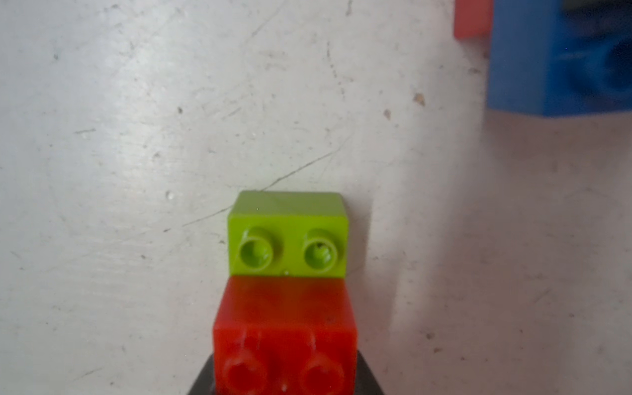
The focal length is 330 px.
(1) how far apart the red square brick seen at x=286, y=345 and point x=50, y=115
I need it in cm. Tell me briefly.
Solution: ~9.5 cm
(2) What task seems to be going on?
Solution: The robot seems to be handling toy building bricks, perhaps to stack them.
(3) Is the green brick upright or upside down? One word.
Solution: Upright
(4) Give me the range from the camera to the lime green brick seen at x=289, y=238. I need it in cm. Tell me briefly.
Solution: Around 8.9 cm.
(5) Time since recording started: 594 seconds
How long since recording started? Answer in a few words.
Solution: 594 seconds
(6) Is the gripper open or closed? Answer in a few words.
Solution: Closed around a red brick
